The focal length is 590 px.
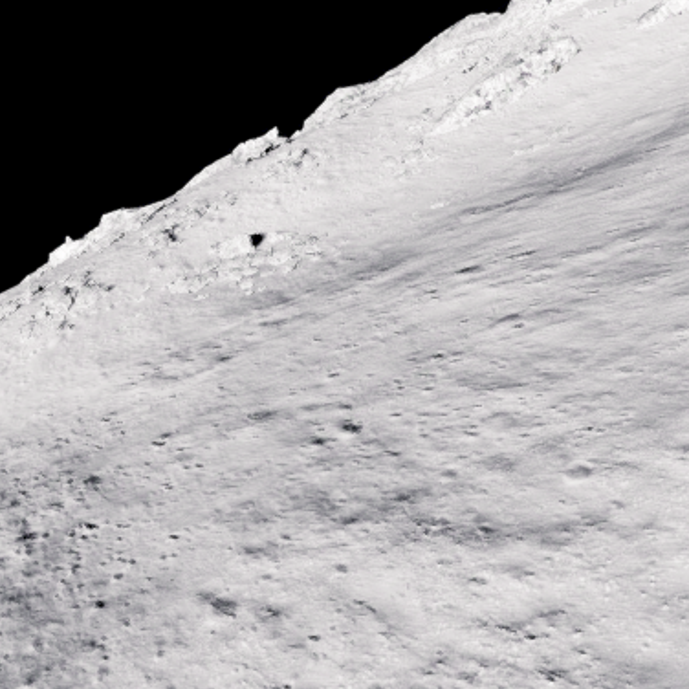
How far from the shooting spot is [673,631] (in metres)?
8.32

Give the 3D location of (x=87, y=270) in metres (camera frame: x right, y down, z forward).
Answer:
(-21.16, -5.98, 47.35)

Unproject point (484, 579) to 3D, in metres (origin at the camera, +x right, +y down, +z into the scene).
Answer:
(2.45, 4.17, 10.23)

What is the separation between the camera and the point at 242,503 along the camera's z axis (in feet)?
49.3

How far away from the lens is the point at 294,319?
2770 centimetres

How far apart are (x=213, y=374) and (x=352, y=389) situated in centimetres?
902

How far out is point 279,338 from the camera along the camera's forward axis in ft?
85.6

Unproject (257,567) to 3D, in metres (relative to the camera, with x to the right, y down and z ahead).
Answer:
(-1.96, 4.97, 12.67)

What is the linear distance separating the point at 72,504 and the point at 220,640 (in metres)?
10.1

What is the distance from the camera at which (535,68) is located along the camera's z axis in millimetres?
45500

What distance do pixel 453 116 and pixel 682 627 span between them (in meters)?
42.8

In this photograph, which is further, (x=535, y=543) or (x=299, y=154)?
(x=299, y=154)

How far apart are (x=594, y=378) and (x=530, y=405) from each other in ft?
5.20

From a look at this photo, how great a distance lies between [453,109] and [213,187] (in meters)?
21.2

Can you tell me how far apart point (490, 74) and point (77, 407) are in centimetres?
3857

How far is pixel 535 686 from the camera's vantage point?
27.1 ft

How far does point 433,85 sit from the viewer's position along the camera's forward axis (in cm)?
5444

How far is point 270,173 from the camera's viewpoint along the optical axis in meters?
49.7

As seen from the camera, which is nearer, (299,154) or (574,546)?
(574,546)

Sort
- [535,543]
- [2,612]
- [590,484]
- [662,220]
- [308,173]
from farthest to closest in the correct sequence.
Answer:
[308,173]
[662,220]
[2,612]
[590,484]
[535,543]

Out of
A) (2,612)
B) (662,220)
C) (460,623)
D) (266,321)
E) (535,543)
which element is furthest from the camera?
(266,321)

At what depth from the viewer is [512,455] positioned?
1290 centimetres

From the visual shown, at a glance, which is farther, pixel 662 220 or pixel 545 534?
pixel 662 220
